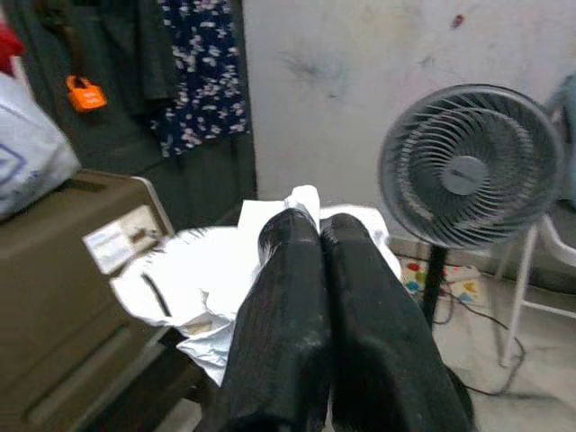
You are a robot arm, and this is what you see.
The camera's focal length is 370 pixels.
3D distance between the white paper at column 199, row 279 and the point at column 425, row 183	0.535 meters.
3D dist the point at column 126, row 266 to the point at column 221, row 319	0.390 meters.
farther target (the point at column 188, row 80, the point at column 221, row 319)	The point at column 188, row 80.
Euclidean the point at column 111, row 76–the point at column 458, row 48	0.967 meters.
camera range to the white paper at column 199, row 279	0.119 meters.
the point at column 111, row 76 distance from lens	0.900 meters.
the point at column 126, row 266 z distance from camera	0.455 meters.
